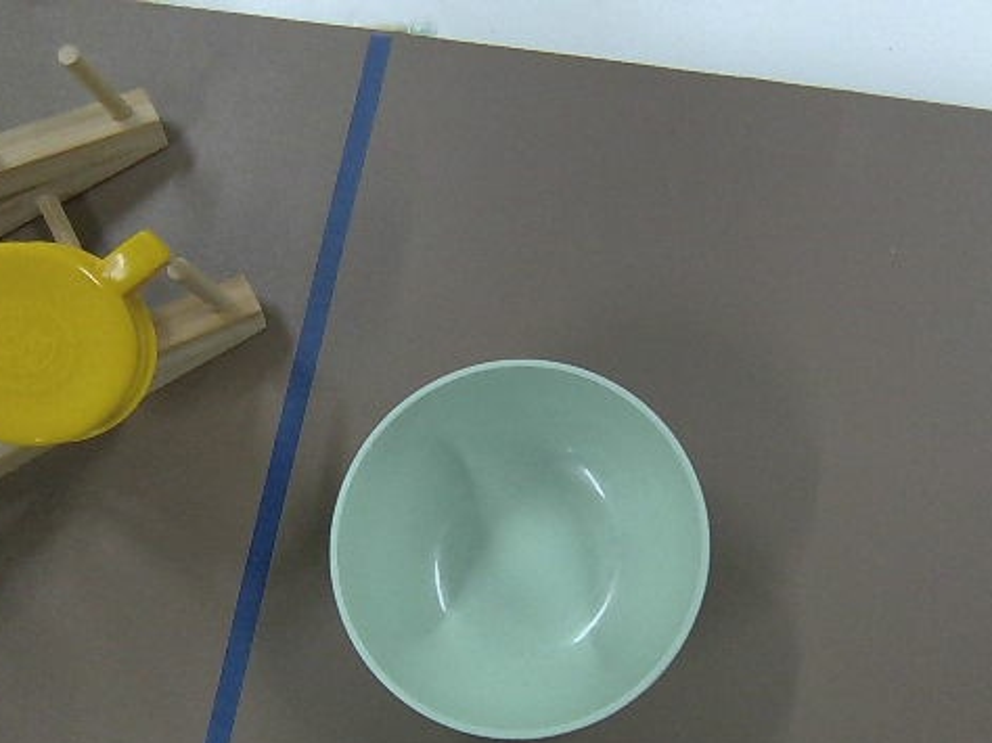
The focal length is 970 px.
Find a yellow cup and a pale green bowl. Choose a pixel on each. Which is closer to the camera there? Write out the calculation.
Yellow cup: pixel (30, 340), depth ≈ 31.8 cm
Pale green bowl: pixel (517, 549), depth ≈ 39.0 cm
Compare the depths: 31.8 < 39.0
Closer to the camera: yellow cup
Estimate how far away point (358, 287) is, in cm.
42.0
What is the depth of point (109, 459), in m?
0.414
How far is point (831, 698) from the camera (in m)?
0.381
